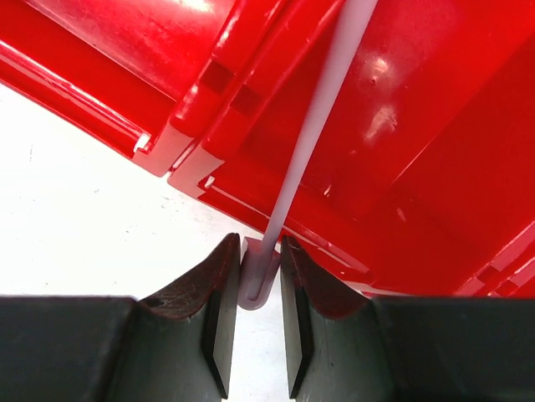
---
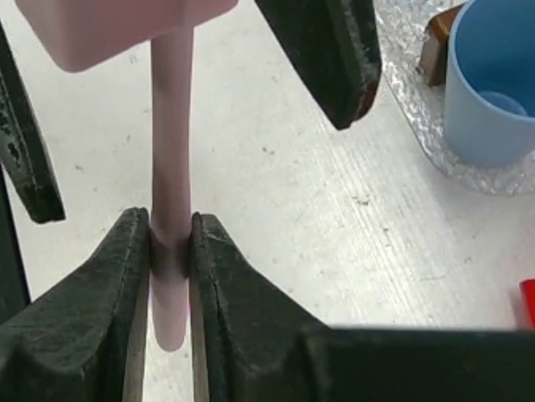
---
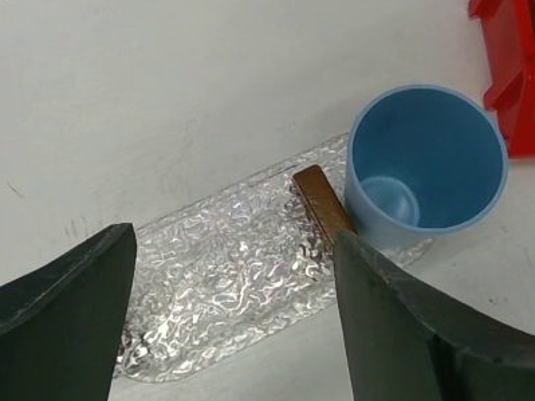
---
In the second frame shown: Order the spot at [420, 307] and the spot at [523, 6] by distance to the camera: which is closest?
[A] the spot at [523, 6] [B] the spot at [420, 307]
[A] the spot at [523, 6]
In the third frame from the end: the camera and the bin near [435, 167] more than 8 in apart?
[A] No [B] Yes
[A] No
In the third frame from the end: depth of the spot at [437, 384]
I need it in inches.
1.1 in
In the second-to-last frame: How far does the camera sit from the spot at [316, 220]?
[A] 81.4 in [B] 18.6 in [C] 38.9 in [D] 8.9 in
[B] 18.6 in
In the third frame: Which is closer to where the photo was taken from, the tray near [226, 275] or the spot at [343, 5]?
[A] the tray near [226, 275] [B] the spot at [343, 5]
[A] the tray near [226, 275]
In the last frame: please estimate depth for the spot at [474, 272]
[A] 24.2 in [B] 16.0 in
[B] 16.0 in
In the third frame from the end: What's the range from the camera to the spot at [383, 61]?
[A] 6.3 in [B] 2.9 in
[A] 6.3 in
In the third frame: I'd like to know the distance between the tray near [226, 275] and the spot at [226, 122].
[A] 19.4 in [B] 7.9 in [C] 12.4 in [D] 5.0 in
[D] 5.0 in
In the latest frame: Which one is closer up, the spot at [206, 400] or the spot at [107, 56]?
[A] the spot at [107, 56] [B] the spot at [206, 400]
[B] the spot at [206, 400]
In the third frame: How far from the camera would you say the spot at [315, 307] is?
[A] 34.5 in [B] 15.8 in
[B] 15.8 in
